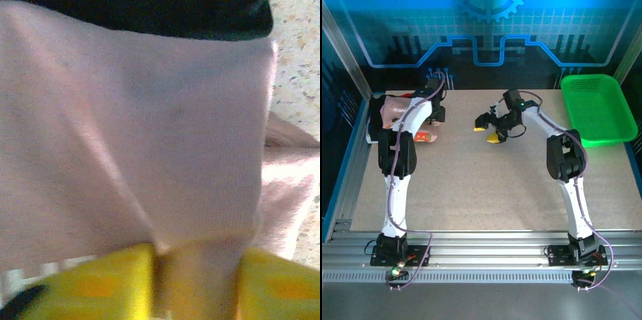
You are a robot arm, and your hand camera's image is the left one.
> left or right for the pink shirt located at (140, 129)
left
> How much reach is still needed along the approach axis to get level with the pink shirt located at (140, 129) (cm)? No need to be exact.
3 cm
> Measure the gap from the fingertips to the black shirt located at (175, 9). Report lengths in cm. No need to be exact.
12 cm
